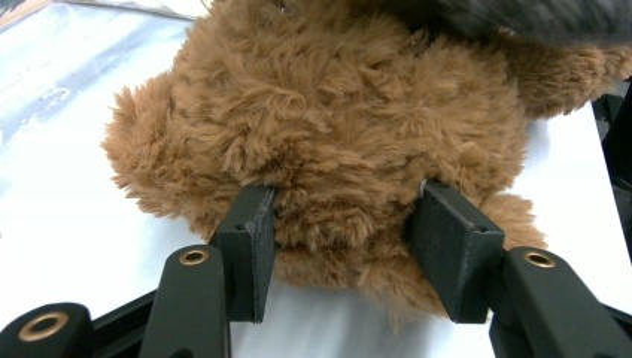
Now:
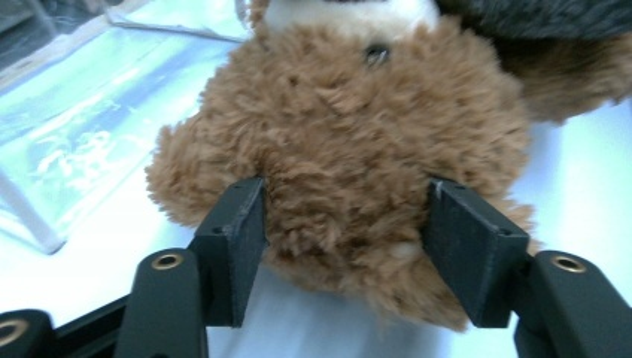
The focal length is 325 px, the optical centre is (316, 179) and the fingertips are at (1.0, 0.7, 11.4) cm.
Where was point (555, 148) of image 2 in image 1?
[546, 139]
